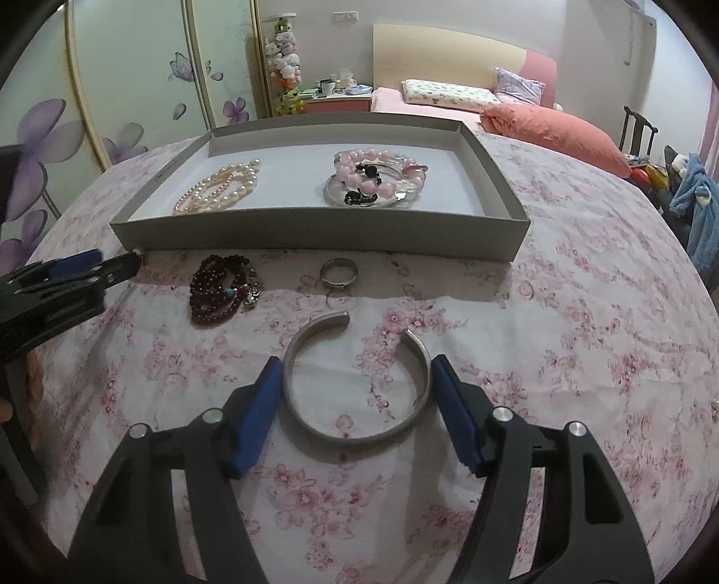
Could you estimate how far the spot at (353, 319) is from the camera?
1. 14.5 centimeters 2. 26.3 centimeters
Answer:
1
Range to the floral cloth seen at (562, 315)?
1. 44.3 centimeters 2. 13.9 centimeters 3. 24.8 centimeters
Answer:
2
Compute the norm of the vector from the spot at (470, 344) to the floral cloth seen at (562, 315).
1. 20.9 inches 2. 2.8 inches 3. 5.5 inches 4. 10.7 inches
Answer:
2
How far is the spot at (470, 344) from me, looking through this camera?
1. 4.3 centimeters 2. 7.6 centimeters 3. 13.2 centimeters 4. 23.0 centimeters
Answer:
3
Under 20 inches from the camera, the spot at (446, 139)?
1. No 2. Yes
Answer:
2
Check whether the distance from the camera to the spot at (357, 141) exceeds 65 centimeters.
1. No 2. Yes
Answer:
1
